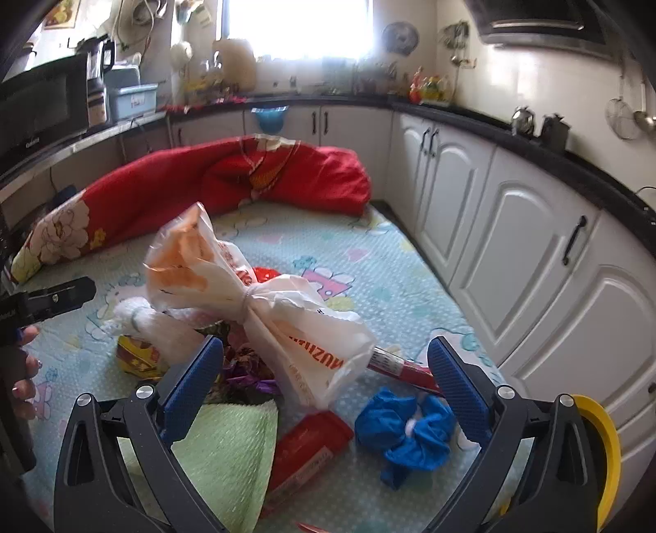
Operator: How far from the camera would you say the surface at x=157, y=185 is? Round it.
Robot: 13 inches
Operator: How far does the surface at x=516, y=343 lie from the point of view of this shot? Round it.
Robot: 22 inches
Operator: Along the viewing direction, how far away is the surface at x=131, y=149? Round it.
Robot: 41 inches
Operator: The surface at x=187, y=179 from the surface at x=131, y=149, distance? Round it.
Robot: 51 inches
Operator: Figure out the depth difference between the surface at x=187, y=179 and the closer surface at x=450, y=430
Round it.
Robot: 9 inches
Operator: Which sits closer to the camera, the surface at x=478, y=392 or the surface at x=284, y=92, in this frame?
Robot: the surface at x=478, y=392
